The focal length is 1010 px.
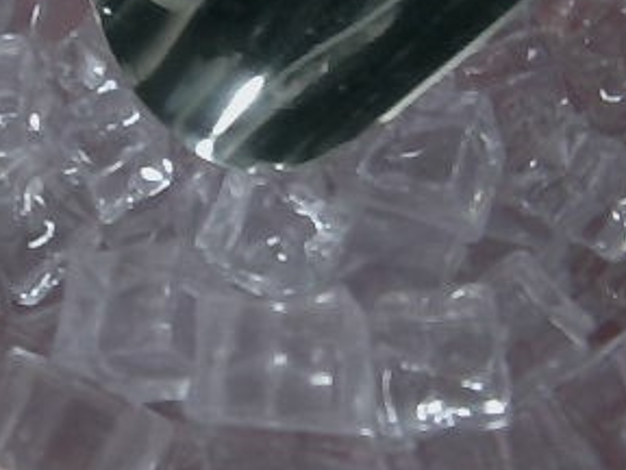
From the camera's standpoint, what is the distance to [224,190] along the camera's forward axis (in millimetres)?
180

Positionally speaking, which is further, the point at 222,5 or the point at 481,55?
the point at 481,55

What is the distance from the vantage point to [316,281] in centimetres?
17.5

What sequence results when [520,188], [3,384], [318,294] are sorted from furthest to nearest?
[520,188] > [318,294] > [3,384]

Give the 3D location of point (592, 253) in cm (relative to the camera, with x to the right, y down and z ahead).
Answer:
(4.9, 0.3, 19.0)

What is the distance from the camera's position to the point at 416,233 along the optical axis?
0.602 ft

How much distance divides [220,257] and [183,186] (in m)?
0.02

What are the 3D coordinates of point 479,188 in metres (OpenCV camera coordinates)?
(0.030, -0.009, 0.193)

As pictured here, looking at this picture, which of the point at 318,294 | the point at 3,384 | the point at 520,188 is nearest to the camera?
the point at 3,384

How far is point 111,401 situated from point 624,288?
93 mm

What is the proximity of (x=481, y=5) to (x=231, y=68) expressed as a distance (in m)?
0.04

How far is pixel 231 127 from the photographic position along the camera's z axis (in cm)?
17.0

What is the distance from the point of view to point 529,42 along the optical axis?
0.22 meters

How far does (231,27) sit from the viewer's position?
16.4 cm

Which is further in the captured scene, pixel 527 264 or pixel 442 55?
pixel 527 264

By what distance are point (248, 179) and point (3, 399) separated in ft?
0.19

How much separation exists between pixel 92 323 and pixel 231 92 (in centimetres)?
4.5

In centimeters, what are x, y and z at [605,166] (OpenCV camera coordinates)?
(5.4, -1.3, 19.9)

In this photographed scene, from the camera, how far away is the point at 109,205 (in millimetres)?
178

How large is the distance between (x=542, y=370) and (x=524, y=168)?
0.138 feet

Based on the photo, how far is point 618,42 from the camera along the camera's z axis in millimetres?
217

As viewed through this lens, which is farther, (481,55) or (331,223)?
(481,55)

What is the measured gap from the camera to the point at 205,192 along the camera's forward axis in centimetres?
18.0
